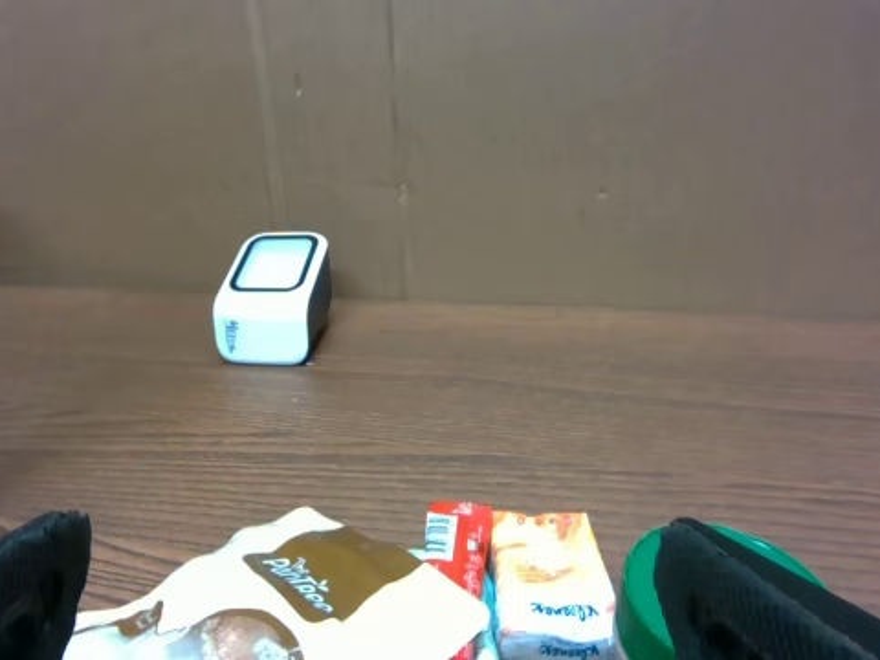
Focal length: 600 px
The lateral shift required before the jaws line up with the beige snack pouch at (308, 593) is 0.031m left.
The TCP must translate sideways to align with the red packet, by 0.043m right.
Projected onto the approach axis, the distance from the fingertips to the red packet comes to 0.166m.
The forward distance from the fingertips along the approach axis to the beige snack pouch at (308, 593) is 0.125m.
